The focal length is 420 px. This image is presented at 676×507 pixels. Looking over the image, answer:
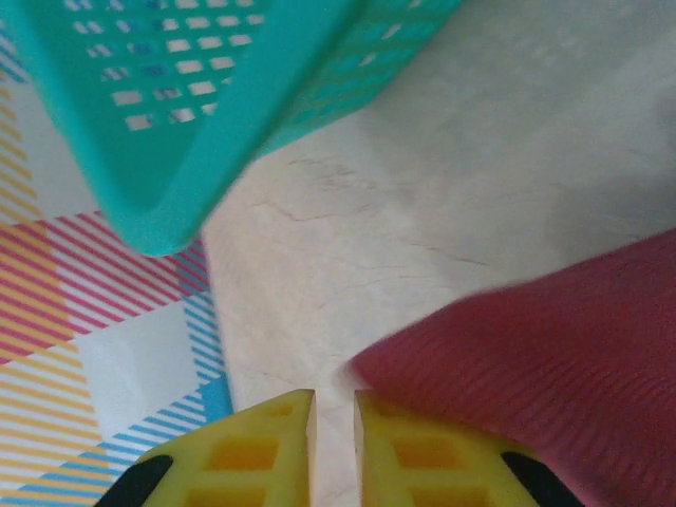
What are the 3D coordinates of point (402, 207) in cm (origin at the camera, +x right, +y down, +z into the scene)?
(3.1, -2.1, 18.2)

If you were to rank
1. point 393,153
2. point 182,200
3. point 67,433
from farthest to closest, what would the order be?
point 67,433 > point 393,153 > point 182,200

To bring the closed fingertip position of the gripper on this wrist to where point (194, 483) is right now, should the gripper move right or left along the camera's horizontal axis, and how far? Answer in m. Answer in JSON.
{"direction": "left", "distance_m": 0.020}

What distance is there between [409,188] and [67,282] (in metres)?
0.257

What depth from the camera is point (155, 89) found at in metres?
0.147

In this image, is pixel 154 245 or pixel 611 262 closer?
pixel 154 245

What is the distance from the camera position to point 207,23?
0.174 meters

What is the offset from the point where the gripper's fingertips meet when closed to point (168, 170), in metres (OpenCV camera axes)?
(-0.053, -0.062, 0.038)

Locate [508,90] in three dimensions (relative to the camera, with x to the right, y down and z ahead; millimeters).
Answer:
(61, -57, 143)

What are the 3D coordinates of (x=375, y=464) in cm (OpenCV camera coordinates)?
(0.6, 3.1, 6.1)

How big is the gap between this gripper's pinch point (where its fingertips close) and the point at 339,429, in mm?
170

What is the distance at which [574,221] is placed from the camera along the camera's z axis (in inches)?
5.53

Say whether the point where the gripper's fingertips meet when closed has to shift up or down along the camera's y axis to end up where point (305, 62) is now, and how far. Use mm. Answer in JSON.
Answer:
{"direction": "up", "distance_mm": 67}

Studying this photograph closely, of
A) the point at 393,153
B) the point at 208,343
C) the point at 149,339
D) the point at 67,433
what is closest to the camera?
the point at 393,153

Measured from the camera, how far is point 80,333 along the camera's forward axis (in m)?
0.304

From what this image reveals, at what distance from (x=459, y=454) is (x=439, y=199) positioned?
0.120 metres

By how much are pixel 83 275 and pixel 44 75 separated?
8.06 inches

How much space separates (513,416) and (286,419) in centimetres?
3.9

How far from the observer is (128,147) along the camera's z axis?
0.131 m

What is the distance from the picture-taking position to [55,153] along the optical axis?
11.21 inches

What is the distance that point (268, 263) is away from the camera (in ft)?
0.825

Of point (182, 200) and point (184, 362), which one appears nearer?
point (182, 200)

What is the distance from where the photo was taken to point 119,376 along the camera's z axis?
328 millimetres

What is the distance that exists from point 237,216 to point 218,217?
0.021 metres

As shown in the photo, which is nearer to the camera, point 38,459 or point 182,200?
point 182,200

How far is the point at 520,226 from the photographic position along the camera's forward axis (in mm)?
152
